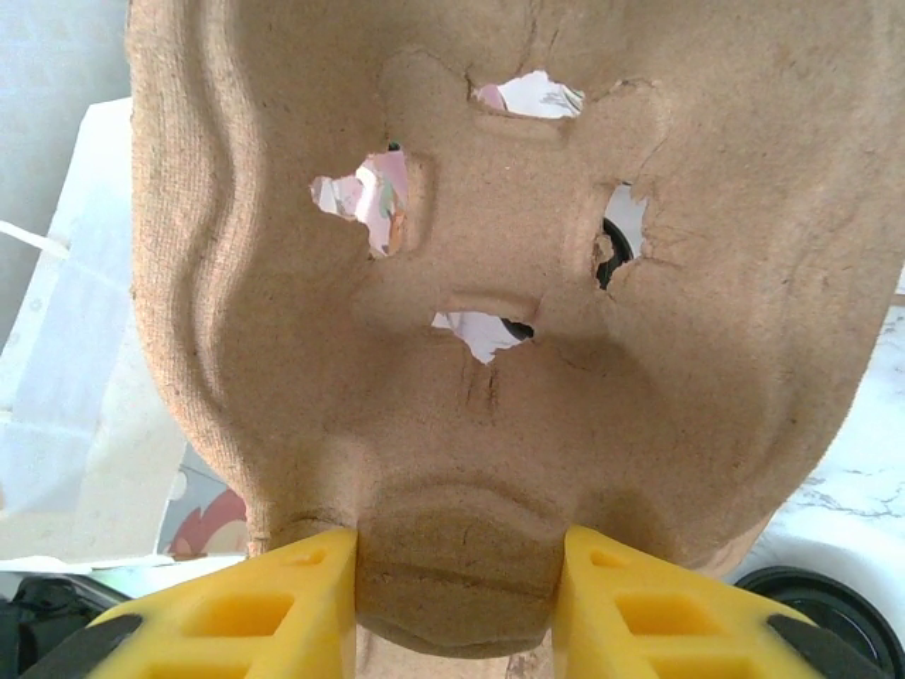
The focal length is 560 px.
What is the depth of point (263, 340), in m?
0.09
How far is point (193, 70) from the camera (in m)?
0.07
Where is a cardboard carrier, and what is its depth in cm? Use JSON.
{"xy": [673, 389], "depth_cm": 9.9}
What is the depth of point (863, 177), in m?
0.07
